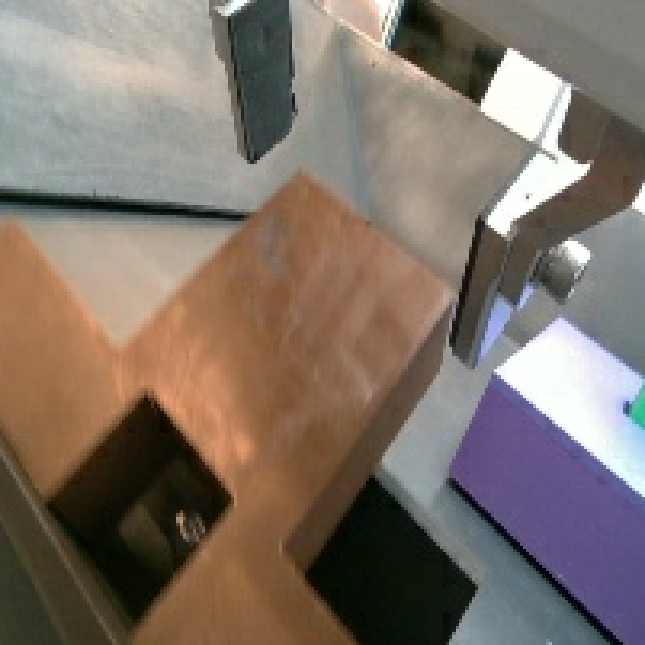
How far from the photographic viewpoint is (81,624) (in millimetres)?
92

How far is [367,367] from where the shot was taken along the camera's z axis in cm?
12.6

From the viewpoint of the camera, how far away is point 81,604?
0.094m

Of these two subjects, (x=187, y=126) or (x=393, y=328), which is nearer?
(x=393, y=328)

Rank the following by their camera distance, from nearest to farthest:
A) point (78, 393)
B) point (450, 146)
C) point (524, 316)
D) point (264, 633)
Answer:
point (264, 633) < point (78, 393) < point (524, 316) < point (450, 146)

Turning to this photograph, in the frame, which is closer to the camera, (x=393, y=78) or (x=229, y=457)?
(x=229, y=457)

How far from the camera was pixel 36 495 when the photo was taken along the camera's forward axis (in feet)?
0.366

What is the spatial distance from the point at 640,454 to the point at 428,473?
11.1 centimetres

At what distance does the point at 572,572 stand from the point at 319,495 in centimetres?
18.3

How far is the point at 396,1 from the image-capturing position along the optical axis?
247.8cm

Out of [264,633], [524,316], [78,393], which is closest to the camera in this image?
[264,633]

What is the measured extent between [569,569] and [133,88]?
34.1 cm

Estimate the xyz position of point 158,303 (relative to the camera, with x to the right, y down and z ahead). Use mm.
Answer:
(-86, -8, 266)

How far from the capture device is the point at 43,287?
0.474ft

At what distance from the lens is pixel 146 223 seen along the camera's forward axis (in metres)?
0.332

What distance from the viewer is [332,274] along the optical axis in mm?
141

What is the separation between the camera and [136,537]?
15.0 centimetres

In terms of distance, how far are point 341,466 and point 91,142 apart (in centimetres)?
26.6

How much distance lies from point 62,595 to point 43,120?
25.4 centimetres

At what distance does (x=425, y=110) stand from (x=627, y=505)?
438 millimetres

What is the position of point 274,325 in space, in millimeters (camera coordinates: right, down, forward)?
(-13, 1, 135)

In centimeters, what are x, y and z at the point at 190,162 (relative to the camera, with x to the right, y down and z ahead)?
(-9.8, -9.0, 37.4)
